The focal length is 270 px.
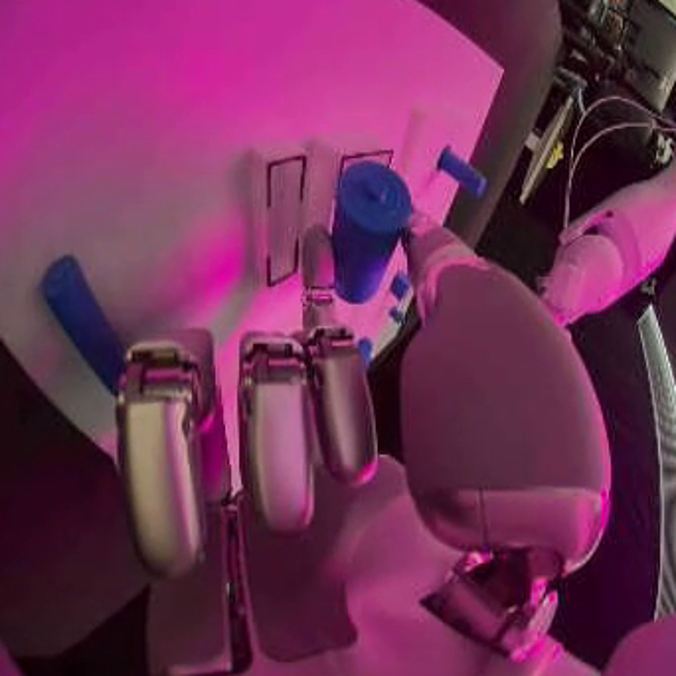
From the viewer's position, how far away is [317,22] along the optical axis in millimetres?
75

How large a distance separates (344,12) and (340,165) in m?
0.056

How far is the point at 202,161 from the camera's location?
0.083 m

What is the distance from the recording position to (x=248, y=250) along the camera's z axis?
12.5 cm

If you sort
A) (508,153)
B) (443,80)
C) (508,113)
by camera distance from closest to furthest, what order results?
(443,80)
(508,113)
(508,153)

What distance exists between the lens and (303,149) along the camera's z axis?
3.93 inches

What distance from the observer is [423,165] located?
187 mm

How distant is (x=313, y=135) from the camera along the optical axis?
110 mm

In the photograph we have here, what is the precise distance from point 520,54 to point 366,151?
295 millimetres

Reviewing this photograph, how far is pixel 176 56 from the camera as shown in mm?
55

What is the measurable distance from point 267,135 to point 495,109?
0.297 metres

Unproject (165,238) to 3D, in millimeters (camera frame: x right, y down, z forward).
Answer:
(-68, -29, 89)

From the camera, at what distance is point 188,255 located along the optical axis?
0.102m

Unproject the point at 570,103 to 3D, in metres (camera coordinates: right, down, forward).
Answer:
(1.211, -0.984, 0.824)

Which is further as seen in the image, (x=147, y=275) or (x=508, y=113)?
(x=508, y=113)

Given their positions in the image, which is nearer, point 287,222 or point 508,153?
point 287,222

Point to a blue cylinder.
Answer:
(364, 224)

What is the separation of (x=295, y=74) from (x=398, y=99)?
0.076 metres
